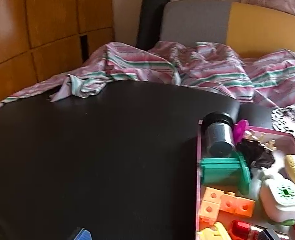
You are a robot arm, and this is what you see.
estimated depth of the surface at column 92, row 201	0.248 m
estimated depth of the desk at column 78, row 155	0.340 m
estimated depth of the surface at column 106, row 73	0.696 m
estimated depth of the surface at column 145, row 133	0.384 m
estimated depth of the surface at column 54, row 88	0.707 m
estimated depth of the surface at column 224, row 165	0.234 m
